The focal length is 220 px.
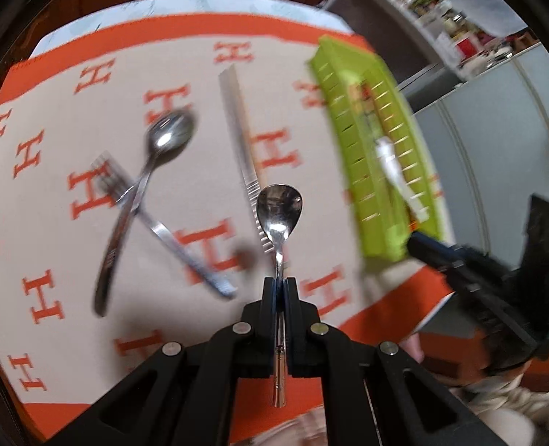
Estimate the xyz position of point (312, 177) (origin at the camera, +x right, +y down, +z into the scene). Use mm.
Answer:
(39, -47, 224)

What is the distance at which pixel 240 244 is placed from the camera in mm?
186

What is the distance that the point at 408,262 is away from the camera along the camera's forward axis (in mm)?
260

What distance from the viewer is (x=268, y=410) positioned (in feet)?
0.534

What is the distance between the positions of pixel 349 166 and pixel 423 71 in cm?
60.2

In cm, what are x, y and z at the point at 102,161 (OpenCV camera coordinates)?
(-15.5, -5.7, 15.2)

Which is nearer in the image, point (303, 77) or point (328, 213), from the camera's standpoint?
point (328, 213)

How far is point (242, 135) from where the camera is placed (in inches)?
8.03

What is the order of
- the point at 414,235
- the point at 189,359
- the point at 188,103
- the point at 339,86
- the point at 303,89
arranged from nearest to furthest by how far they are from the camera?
the point at 189,359, the point at 414,235, the point at 188,103, the point at 339,86, the point at 303,89

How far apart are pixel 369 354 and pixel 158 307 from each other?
155 millimetres

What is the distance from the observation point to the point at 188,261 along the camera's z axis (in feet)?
0.552

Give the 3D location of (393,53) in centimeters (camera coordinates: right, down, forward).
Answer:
(40.6, -58.8, 52.4)

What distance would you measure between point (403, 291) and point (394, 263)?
1.71 inches

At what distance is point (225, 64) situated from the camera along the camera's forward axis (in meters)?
0.213

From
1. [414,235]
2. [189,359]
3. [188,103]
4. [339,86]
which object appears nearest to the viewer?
[189,359]

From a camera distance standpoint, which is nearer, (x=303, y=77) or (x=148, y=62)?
(x=148, y=62)

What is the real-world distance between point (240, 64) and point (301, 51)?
114 mm

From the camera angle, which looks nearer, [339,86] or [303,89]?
[339,86]

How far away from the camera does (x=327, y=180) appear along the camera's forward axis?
9.06 inches

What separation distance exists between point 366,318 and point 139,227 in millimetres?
245

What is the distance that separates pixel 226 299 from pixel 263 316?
0.094 meters

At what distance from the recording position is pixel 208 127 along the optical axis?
193mm

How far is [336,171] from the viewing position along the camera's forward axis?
23.7 cm
